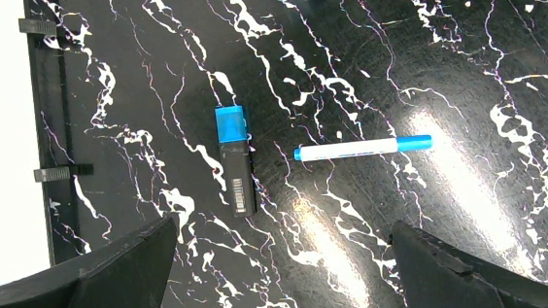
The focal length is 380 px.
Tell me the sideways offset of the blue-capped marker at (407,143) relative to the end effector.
10.7 cm right
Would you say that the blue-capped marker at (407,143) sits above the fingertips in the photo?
yes
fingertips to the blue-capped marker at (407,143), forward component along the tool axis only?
roughly 15.9 cm
